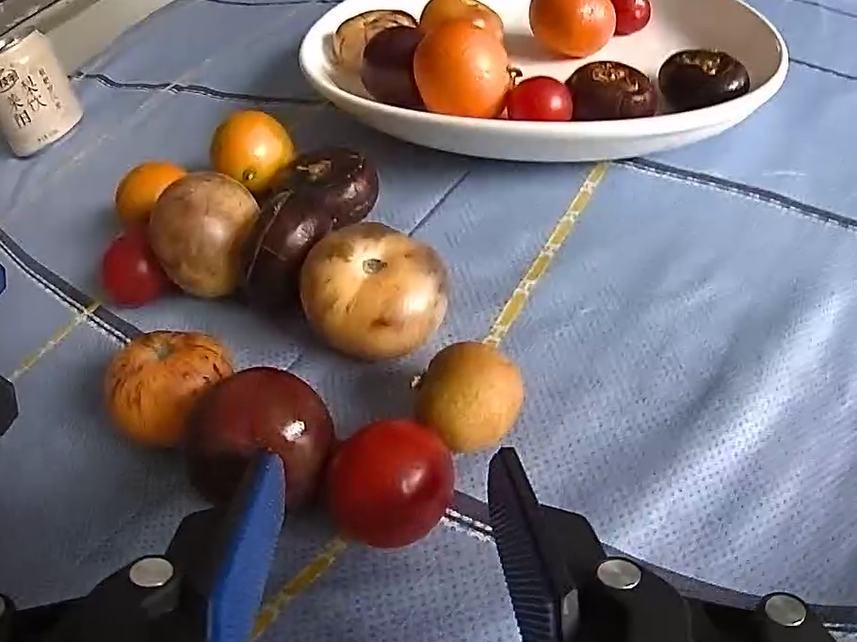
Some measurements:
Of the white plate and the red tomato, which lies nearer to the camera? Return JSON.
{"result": "red tomato"}
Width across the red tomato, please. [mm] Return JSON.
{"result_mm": 30}
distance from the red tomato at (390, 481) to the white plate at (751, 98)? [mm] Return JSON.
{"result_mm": 192}
